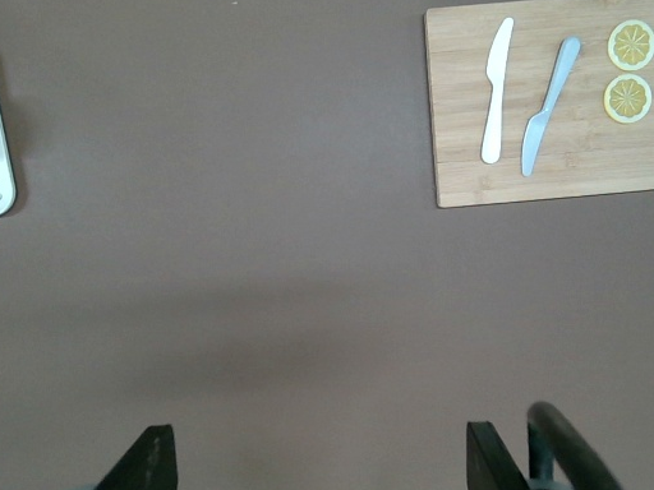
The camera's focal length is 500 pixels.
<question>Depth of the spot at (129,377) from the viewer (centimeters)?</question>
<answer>65.4 cm</answer>
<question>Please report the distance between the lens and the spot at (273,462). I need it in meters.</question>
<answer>0.658 m</answer>
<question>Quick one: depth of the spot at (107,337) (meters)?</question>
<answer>0.650 m</answer>
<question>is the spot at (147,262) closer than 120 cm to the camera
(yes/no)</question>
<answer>yes</answer>
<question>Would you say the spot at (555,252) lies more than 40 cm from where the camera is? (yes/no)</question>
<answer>yes</answer>
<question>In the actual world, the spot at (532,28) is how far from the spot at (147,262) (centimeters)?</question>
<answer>55.4 cm</answer>
